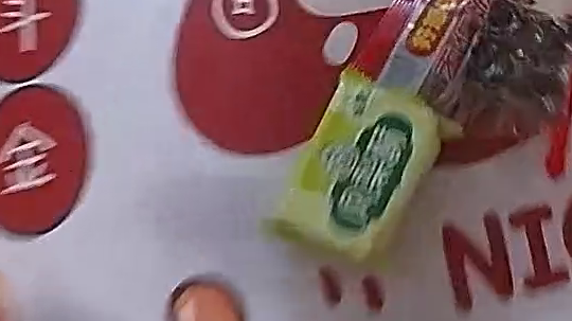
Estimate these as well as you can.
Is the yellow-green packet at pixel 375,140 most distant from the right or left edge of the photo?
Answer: left
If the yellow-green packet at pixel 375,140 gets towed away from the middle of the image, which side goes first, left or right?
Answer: right
